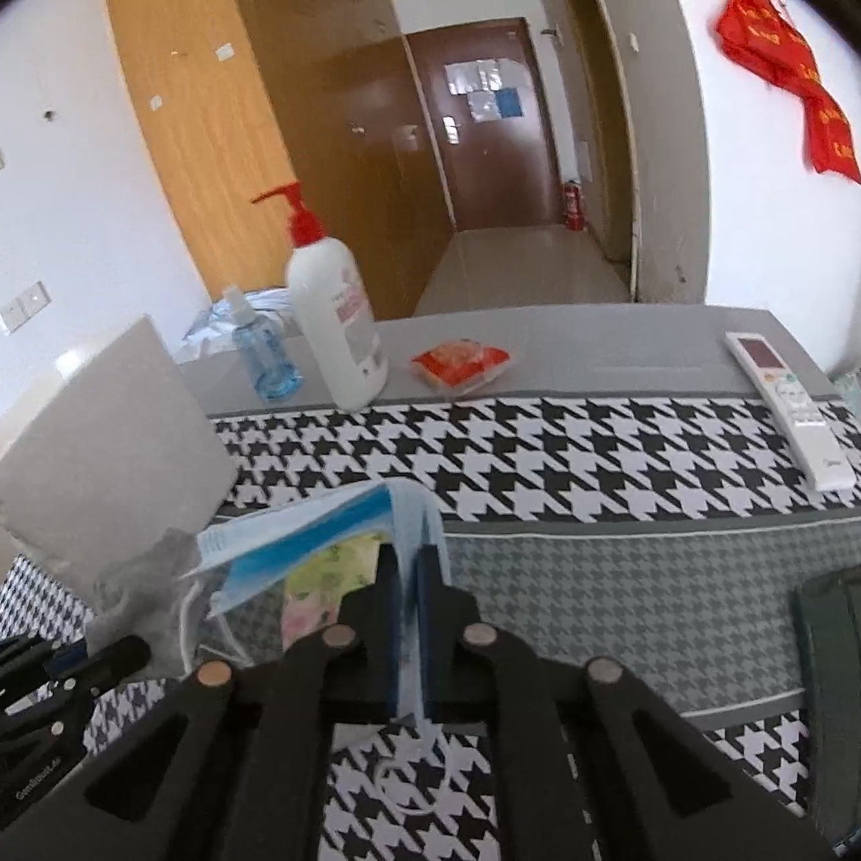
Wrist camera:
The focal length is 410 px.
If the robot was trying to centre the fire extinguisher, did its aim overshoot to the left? Yes.
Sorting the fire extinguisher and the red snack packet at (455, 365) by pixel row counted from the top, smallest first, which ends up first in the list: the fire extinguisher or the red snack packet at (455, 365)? The fire extinguisher.
